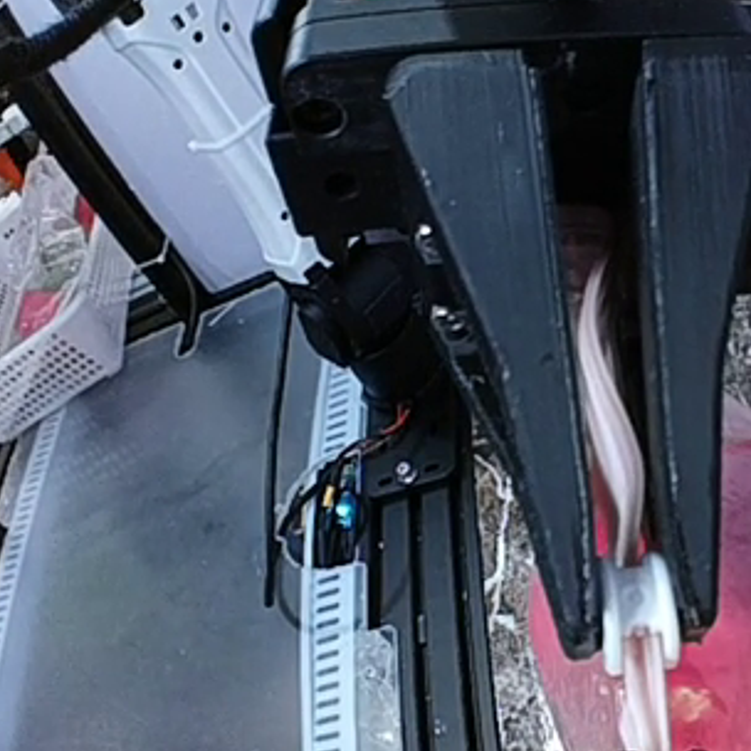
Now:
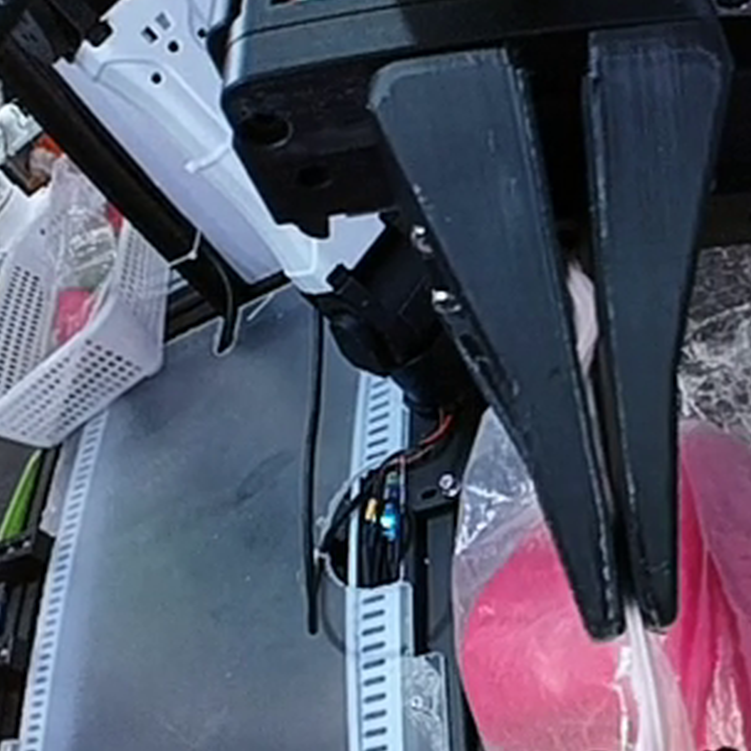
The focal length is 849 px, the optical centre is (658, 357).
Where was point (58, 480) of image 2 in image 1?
[11, 474]
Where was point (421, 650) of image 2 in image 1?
[374, 625]
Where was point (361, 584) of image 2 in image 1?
[317, 565]
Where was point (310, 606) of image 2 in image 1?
[266, 586]
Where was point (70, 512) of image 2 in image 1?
[23, 504]
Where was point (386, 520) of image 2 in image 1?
[342, 508]
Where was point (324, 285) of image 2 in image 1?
[302, 278]
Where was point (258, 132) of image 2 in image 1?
moved
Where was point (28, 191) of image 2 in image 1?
out of view
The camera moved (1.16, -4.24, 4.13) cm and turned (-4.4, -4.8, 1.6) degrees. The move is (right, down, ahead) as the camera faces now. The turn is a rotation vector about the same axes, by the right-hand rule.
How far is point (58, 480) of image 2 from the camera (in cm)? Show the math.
Same point in image 1: (11, 474)
Lens distortion: too large to triangulate
Estimated depth ≈ 69.2 cm
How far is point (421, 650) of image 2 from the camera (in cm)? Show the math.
Same point in image 1: (374, 625)
Lens distortion: too large to triangulate
Estimated depth ≈ 46.6 cm
